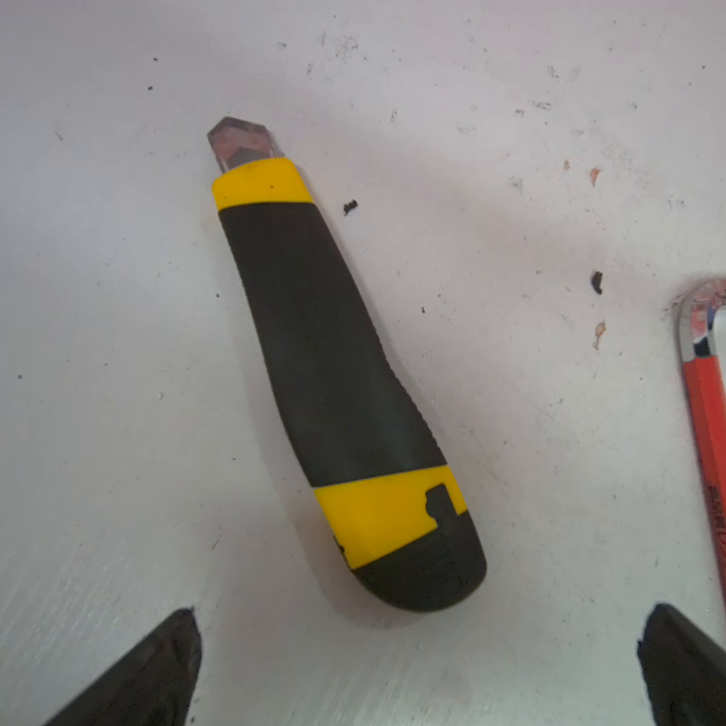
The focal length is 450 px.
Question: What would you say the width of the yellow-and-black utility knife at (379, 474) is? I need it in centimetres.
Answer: About 3.4 cm

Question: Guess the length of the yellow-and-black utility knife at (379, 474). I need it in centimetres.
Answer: About 16.1 cm

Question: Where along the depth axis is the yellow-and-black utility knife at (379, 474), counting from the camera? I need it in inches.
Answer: About 4.9 in

